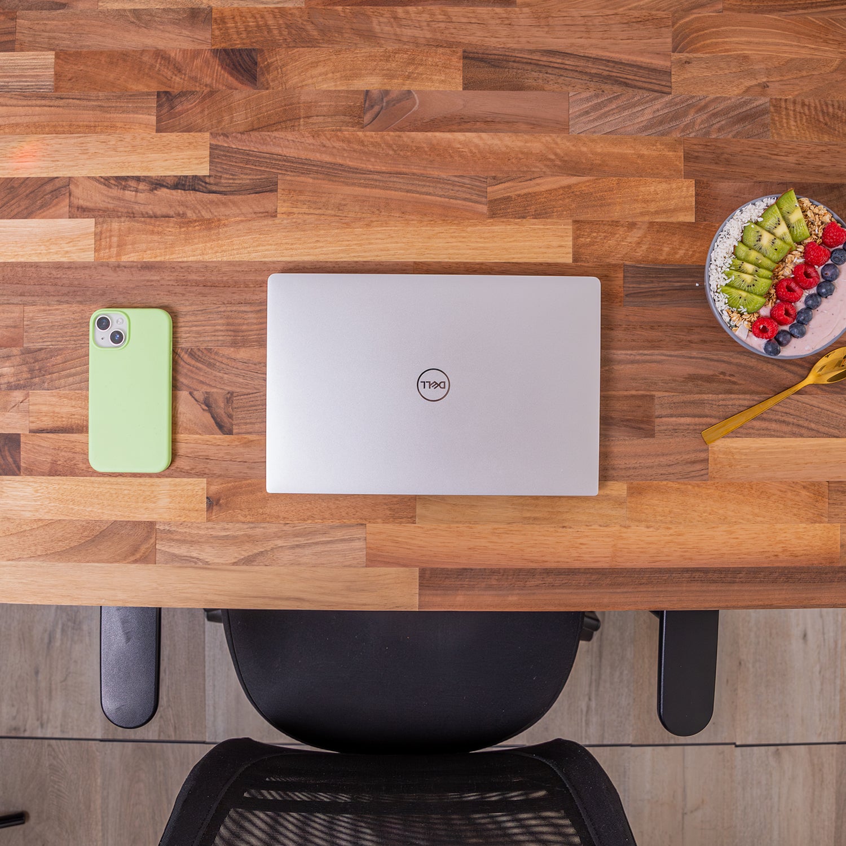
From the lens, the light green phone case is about 72.5 cm away.
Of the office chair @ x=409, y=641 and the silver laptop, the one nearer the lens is the silver laptop.
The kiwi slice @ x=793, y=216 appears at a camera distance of 68.6 cm.
